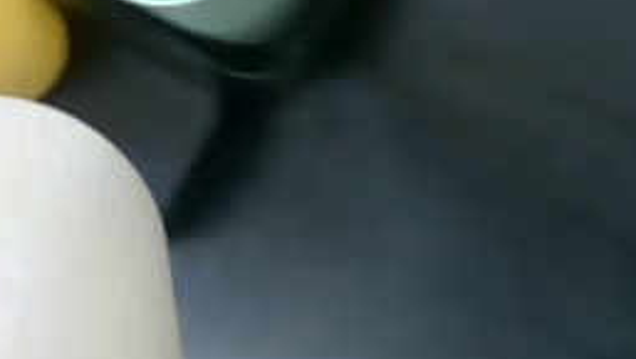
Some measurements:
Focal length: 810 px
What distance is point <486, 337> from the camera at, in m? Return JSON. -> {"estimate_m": 0.308}
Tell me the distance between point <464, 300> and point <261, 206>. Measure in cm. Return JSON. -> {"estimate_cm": 8.7}
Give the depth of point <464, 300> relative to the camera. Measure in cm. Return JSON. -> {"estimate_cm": 31.1}
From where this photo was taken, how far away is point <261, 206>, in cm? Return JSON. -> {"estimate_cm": 33.3}
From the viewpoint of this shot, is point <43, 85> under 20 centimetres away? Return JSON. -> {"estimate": false}
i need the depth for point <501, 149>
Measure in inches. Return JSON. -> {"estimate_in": 12.4}
